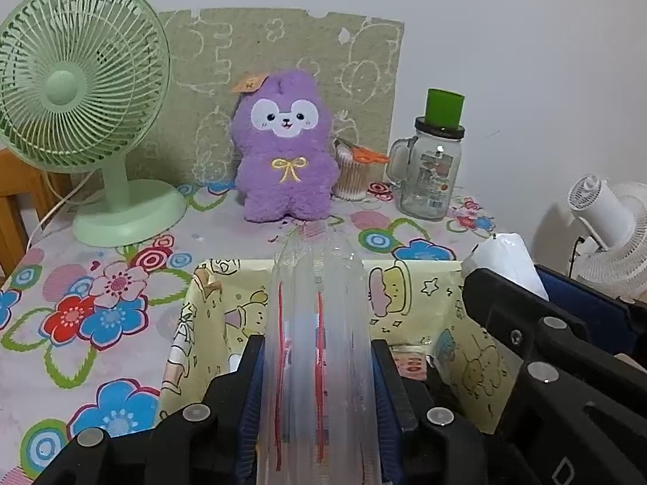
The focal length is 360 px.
To crop away whatever lies beyond the green desk fan, on the side opposite the purple plush toy, which edge of the image would you trim, left or right? Answer: left
A vertical line sweeps across the photo from left to right. Which does it reach last, the purple plush toy or the green desk fan? Answer: the purple plush toy
